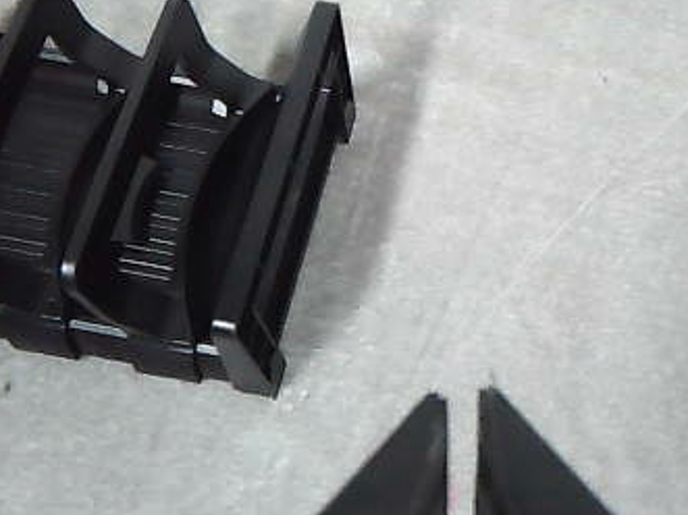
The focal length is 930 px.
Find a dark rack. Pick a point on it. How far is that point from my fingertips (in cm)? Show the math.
Where the fingertips would meet: at (466, 423), depth ~ 12.3 cm
Dark rack: at (48, 190), depth ~ 34.8 cm
Ahead = object depth - fingertip depth = 34.8 - 12.3 = 22.5 cm
Right of the fingertips ~ -15.3 cm
Down from the fingertips ~ -3.3 cm
Total distance = sqrt(ahead**2 + right**2 + down**2) = sqrt(22.5**2 + (-15.3)**2 + (-3.3)**2) = 27.4 cm
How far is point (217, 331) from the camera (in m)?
0.27
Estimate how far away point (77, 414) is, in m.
0.34
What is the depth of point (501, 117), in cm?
39.2
